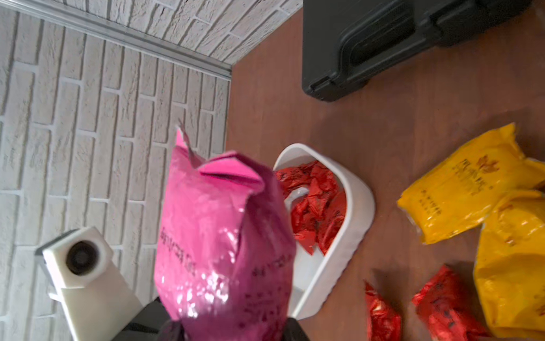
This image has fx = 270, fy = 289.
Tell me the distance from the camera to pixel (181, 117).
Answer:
About 762 millimeters
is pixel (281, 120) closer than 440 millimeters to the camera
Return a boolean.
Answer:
False
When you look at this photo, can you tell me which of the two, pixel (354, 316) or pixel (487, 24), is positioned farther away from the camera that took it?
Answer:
Pixel (354, 316)
